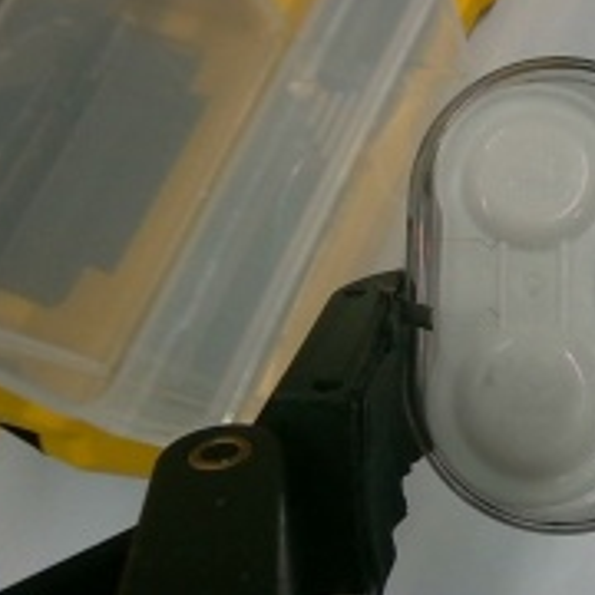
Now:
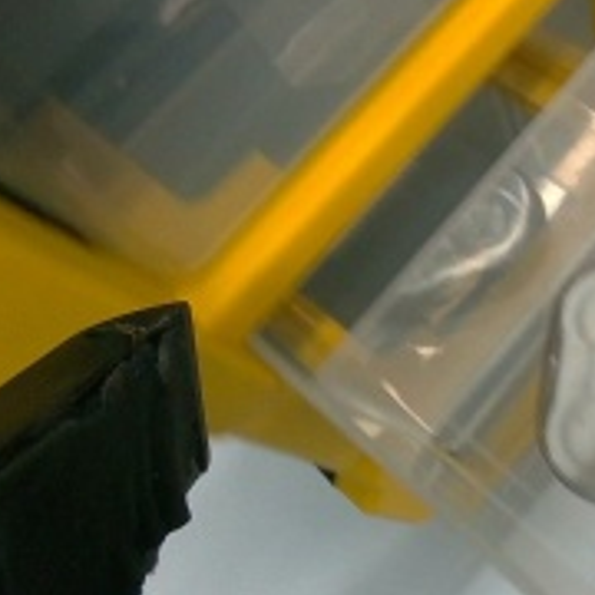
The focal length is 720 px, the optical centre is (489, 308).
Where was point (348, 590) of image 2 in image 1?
hidden
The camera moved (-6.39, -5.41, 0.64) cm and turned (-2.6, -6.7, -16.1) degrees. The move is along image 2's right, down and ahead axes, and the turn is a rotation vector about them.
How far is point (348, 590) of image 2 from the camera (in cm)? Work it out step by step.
Match in image 1: hidden, so can't triangulate
Depth by eye ≈ 30.9 cm
